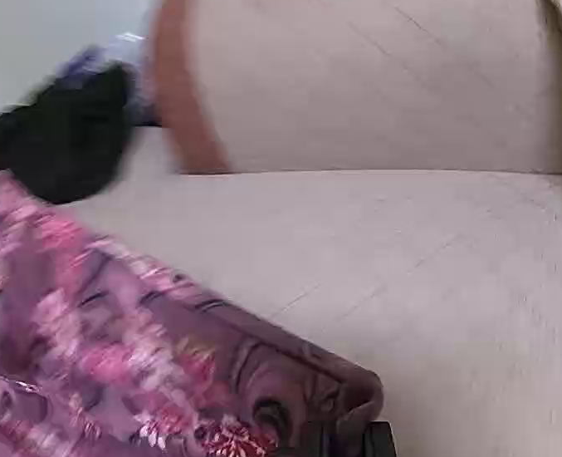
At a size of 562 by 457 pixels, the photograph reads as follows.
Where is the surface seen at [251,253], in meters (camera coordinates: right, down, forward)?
(-0.023, 0.020, 0.408)

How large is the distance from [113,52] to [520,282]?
2.629ft

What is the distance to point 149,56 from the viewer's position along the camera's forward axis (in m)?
0.528

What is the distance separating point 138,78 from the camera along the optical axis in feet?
1.852

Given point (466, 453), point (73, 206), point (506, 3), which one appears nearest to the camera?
point (466, 453)

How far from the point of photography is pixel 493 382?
0.844ft

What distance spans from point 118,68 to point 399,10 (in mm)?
329

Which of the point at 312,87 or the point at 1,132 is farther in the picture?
the point at 1,132

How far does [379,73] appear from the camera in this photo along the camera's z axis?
1.292ft

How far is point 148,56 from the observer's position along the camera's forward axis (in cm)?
52.8

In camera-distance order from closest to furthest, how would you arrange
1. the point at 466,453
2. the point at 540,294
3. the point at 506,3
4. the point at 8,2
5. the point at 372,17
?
the point at 466,453 < the point at 540,294 < the point at 506,3 < the point at 372,17 < the point at 8,2

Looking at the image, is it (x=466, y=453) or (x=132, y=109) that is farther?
(x=132, y=109)

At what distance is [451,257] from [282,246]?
0.434ft

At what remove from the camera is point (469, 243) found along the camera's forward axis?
13.42 inches

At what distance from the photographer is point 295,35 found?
414mm

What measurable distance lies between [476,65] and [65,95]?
0.442m

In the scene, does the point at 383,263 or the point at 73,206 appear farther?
the point at 73,206

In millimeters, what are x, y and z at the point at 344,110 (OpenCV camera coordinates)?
(52, -101, 424)

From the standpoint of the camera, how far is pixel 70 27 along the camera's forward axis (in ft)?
2.812

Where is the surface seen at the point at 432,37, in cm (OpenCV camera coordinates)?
(11.1, -14.9, 36.1)

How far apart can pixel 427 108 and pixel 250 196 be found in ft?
0.580

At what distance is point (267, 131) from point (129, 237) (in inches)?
6.44

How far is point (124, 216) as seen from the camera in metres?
0.507
